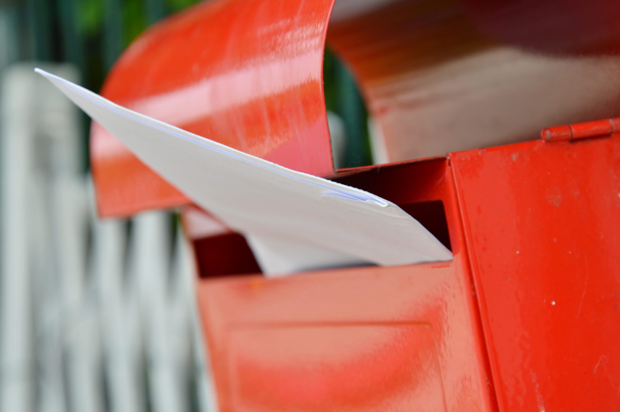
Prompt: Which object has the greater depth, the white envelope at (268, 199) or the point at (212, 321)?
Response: the point at (212, 321)

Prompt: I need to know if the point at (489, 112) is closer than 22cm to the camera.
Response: no

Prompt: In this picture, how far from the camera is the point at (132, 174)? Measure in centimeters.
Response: roughly 47cm

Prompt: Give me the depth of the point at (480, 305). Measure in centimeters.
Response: roughly 35cm

